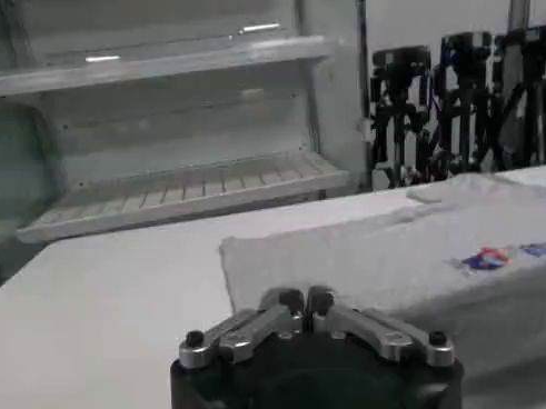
How far away from the viewer does the shirt at 426,256 sit? Answer in a sentence. Answer: Its depth is about 45.4 cm.
How far away from the viewer does point 369,172 sit? Answer in a sentence. Answer: Its depth is about 97.6 cm.
How far away from the viewer does point 259,88 sit? Answer in a sentence. Answer: Its depth is about 133.2 cm.
How far away from the viewer does point 11,22 sit? Answer in a sentence. Answer: Its depth is about 116.4 cm.
How far away from the viewer does point 127,29 sit? Answer in a sentence. Answer: Its depth is about 124.0 cm.
How far away from the viewer does point 97,207 sit? Answer in a sentence. Answer: Its depth is about 107.3 cm.
Report the depth value at point 331,262. Tell me briefly. Answer: Close to 46.8 cm.
Can you tell how far point 414,229 is from the camera? Tell me briefly. Answer: Close to 53.0 cm.
